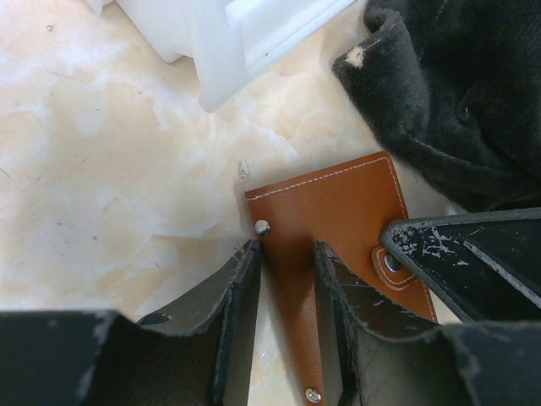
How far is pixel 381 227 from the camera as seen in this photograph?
0.567ft

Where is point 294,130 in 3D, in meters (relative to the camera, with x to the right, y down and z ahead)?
(0.011, -0.033, 0.168)

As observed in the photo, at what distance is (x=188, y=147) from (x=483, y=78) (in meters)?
0.140

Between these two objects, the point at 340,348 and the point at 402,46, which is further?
the point at 402,46

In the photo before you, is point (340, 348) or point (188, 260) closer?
point (340, 348)

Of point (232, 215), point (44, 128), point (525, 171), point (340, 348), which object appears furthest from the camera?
point (525, 171)

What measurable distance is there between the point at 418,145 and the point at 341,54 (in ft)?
0.197

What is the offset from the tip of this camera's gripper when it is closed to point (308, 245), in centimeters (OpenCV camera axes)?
(1.1, -0.1, 1.0)

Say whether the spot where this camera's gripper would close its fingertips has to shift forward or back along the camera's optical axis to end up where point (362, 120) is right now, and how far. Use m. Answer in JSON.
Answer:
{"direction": "forward", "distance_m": 0.039}

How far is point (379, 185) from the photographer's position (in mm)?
174

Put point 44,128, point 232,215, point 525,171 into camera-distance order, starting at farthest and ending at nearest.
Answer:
point 525,171 > point 232,215 > point 44,128

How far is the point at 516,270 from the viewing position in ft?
0.435

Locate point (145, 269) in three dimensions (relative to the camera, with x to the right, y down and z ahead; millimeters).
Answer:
(-45, 24, 135)

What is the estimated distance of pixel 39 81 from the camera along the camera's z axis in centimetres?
12.3

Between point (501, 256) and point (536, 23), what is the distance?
102mm

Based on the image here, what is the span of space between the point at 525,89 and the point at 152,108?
0.157 metres

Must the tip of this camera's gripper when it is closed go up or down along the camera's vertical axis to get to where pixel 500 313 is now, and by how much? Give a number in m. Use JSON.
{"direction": "down", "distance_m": 0.023}

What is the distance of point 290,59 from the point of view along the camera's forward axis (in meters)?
0.170

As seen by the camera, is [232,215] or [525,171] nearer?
[232,215]

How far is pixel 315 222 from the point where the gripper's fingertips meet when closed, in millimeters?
21

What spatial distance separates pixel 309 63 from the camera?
0.574ft

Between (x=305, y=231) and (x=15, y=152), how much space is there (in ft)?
0.357

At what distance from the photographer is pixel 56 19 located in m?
0.127

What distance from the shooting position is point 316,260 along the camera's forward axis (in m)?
0.128

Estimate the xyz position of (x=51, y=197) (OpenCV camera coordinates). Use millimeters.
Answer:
(-72, -2, 123)

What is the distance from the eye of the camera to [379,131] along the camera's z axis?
184 millimetres

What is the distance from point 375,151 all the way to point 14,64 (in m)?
0.156
